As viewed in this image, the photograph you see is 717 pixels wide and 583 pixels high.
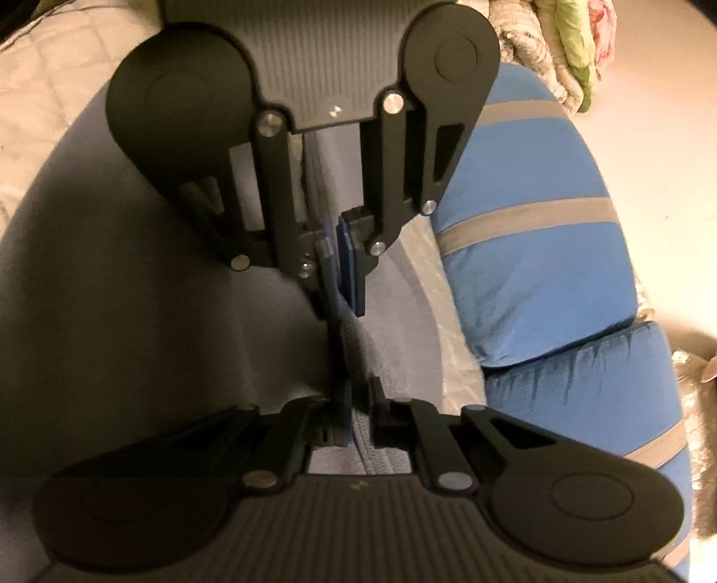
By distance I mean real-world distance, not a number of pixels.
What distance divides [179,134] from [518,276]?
0.444 meters

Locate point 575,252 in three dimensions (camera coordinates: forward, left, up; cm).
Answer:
(40.6, -32.1, 7.3)

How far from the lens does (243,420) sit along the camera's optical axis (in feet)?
0.261

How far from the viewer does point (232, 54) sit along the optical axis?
0.056m

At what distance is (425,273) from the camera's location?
41.0 centimetres

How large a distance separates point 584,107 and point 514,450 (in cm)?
112.5

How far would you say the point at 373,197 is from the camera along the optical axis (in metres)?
0.110

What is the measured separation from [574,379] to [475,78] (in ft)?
1.367

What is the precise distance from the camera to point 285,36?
0.056m

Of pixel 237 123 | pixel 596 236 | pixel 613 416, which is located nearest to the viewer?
pixel 237 123

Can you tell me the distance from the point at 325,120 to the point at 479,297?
0.405m

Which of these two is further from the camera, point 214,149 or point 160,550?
point 214,149

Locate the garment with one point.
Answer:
[135,292]

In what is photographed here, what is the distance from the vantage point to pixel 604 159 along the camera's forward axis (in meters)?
0.685

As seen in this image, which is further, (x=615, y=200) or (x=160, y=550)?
(x=615, y=200)

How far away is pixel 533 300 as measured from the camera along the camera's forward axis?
0.408 meters

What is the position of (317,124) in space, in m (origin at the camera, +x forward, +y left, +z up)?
(0.079, 0.010, 0.047)

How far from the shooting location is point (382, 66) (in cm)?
7.2
